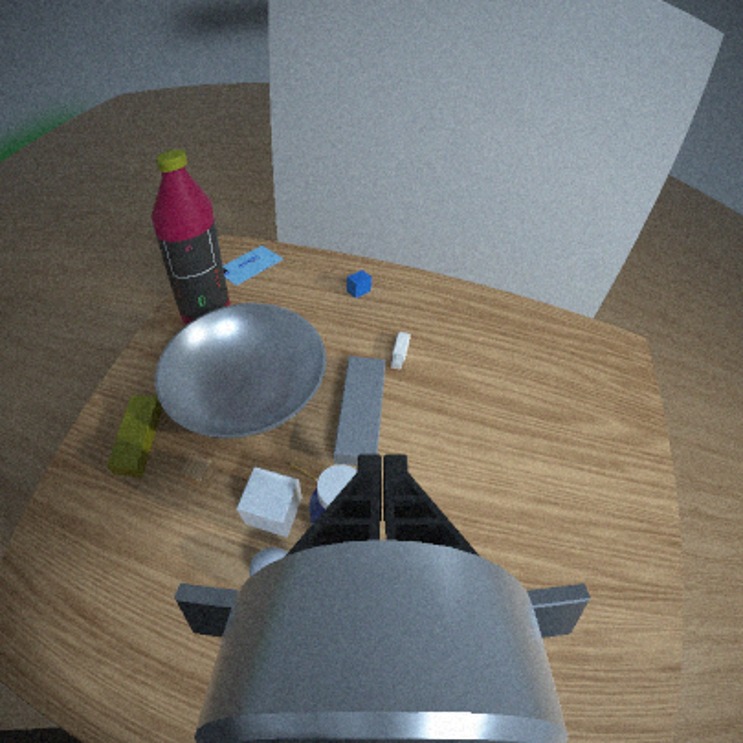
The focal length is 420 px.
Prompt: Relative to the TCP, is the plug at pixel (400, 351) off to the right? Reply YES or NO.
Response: YES

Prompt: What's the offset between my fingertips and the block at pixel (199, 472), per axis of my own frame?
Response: 6.5 in to the left / 4.8 in down / 6.0 in forward

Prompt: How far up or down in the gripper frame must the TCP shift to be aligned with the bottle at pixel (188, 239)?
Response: 2.9 in up

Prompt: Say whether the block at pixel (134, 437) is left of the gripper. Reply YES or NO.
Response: YES

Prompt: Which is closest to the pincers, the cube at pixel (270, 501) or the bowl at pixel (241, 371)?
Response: the cube

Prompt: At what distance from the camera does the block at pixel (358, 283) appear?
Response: roughly 20.4 in

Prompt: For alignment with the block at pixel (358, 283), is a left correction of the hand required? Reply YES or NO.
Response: YES

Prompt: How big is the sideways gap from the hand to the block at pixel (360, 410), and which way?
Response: 0.8 in to the left

